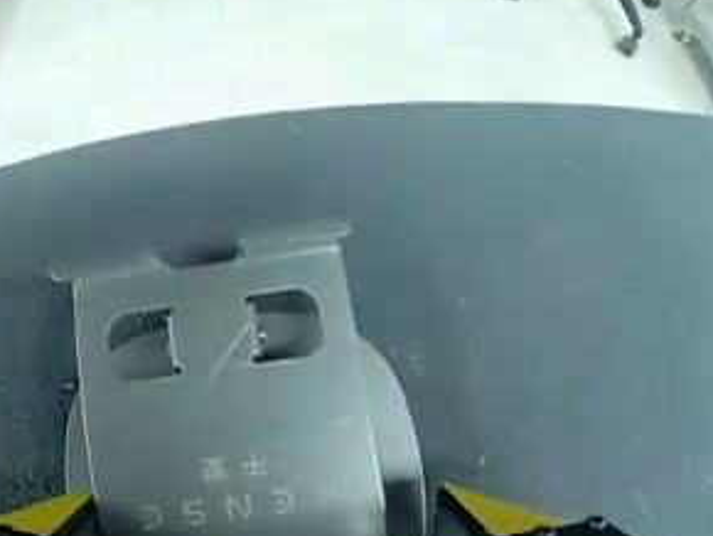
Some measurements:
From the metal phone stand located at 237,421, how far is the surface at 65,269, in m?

around 0.066 m

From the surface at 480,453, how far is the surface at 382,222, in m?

around 0.066 m

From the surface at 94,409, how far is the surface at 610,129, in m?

around 0.184 m

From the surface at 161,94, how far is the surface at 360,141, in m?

around 0.989 m

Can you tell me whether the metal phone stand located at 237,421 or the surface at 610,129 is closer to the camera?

the metal phone stand located at 237,421

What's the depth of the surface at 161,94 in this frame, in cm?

around 99.0 cm

